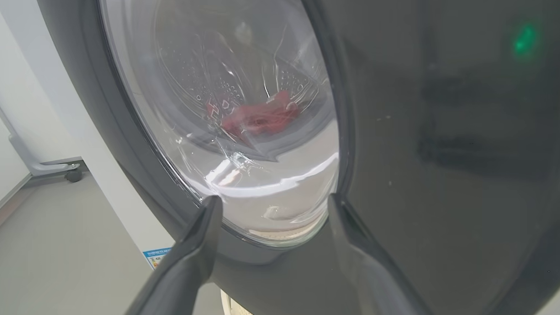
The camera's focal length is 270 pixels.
**What is the depth separation between pixel 48,62 and pixel 42,141, the farther of the two, in cm?**
approx. 62.4 centimeters

**Would pixel 45,67 be farther from the viewpoint than pixel 26,305? True or false?**
false

**what's the real distance pixel 23,127 to pixel 31,9
I need it in cm.**
approx. 89.5 centimeters

**Is it pixel 42,56 or pixel 23,127 that's closer to the camera?**
pixel 42,56

**Find the real distance, not the image one, between pixel 45,67 and pixel 26,305. I need it in cm.**
approx. 49.3 centimeters

**distance camera pixel 31,9
I need it in cm.**
approx. 30.6 centimeters

